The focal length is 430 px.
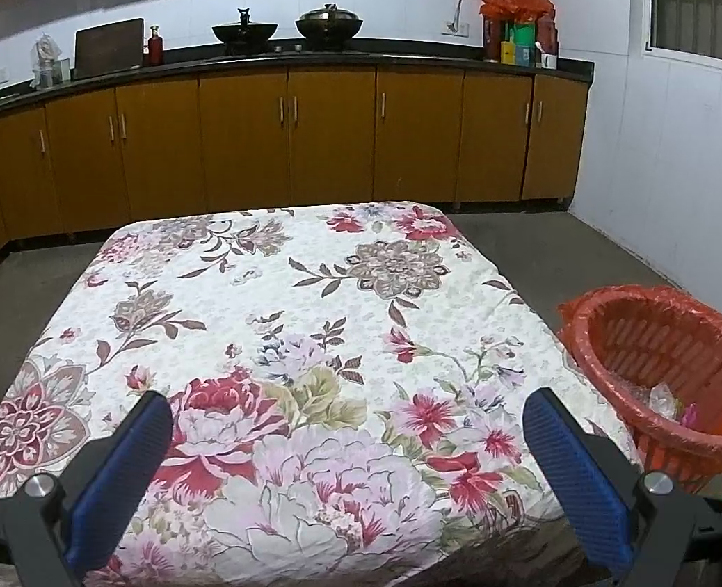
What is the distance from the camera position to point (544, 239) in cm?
188.7

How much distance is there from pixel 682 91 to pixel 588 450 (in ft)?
6.450

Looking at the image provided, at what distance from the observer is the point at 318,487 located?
265 mm

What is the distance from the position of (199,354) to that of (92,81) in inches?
67.63

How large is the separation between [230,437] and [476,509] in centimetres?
18.4

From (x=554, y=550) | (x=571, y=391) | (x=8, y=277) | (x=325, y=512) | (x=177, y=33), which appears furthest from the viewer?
(x=177, y=33)

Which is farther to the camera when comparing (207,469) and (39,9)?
(39,9)

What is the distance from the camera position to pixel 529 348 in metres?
0.392

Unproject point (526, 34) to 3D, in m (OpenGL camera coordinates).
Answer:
(0.939, 1.431, -1.936)

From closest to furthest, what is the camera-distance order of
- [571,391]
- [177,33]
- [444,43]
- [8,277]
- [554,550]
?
[554,550]
[571,391]
[8,277]
[177,33]
[444,43]

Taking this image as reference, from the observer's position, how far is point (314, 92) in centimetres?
165.5

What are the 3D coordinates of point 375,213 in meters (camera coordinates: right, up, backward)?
(0.024, 0.130, -0.684)

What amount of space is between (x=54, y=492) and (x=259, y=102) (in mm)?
1813

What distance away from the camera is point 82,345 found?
0.376m

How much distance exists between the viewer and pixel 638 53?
1475 millimetres

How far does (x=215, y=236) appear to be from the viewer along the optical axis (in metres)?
0.607

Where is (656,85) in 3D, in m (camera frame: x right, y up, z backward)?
(1.332, 0.909, -1.399)

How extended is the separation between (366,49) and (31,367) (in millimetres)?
2233

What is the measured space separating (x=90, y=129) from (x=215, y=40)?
83.9 centimetres

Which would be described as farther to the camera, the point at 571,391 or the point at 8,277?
the point at 8,277

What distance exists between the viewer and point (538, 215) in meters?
2.172

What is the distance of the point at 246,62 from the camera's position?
60.31 inches

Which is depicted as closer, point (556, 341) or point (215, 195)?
point (556, 341)
